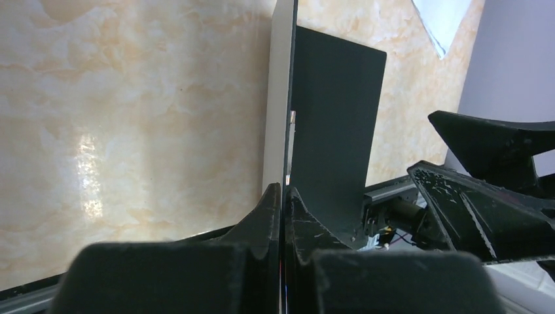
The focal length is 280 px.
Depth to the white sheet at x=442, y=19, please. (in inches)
21.6 inches

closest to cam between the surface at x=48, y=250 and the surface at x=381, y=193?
The surface at x=48, y=250

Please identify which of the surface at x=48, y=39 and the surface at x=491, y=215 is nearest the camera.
The surface at x=491, y=215

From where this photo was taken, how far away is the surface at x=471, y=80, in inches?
28.0 inches

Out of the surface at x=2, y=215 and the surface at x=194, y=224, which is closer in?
The surface at x=2, y=215

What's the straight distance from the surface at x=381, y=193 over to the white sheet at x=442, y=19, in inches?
14.3 inches

